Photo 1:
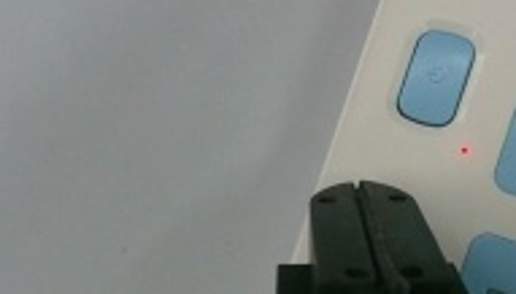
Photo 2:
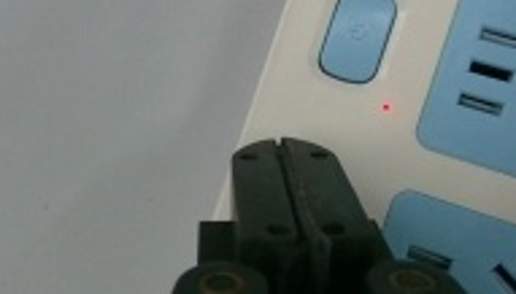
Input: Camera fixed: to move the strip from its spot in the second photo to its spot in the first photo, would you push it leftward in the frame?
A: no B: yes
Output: A
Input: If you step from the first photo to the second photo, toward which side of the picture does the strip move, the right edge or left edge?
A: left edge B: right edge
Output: A
